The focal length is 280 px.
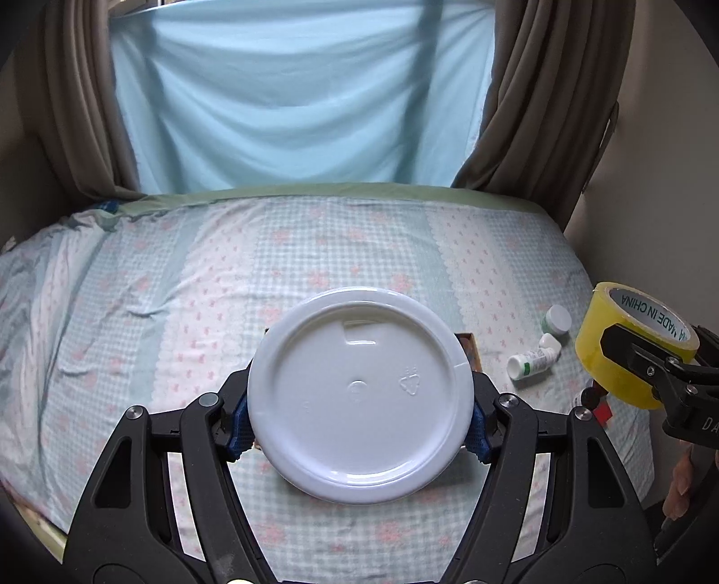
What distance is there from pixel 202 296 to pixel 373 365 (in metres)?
0.546

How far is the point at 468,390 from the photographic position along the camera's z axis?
7.1 centimetres

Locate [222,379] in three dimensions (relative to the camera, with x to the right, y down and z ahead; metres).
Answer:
(-0.237, 0.180, 0.408)

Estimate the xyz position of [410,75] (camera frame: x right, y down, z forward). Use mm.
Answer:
(158, -634, 701)

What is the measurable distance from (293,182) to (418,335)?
101.5 centimetres

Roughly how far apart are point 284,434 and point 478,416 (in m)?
0.055

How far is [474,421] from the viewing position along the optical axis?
0.225 feet

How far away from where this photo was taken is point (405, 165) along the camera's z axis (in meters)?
0.972

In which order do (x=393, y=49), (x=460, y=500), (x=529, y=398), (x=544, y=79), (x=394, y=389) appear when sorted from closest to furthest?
(x=394, y=389) → (x=460, y=500) → (x=529, y=398) → (x=544, y=79) → (x=393, y=49)

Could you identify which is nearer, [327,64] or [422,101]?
[327,64]

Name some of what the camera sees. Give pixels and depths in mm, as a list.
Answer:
- white lid (360, 395): 70 mm
- checked bedsheet (180, 314): 473 mm
- white bottle (533, 360): 424 mm

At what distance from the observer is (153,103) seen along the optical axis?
0.630 metres

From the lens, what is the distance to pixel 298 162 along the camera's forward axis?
3.022ft

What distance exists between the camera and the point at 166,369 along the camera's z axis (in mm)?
399

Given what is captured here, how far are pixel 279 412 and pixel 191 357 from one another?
472 millimetres

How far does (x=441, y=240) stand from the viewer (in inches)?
25.71

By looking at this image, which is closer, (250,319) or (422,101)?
(250,319)

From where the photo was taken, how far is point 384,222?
2.212 ft
